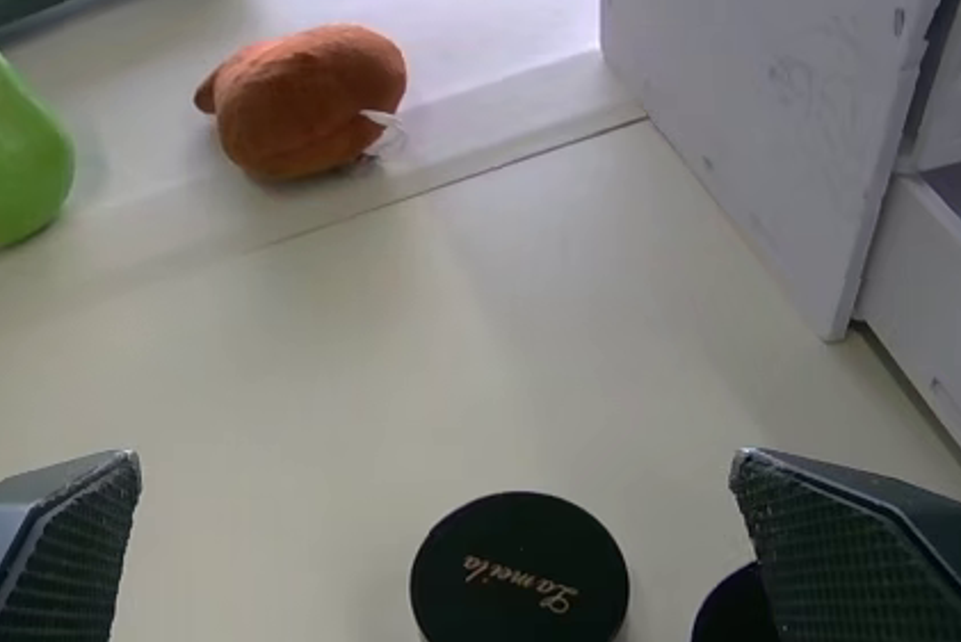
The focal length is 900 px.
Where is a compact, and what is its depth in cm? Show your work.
Position in the image: (521, 581)
Opposite edges: (412, 598), (628, 598)
Span in the image = 628 - 412 = 216 px
Real span: about 5.1 cm
Distance = focal length * real span / span in the image = 900 * 5.1 / 216 = 21.2 cm
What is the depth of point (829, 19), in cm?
23.0
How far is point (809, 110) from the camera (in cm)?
25.1
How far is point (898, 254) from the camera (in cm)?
24.1
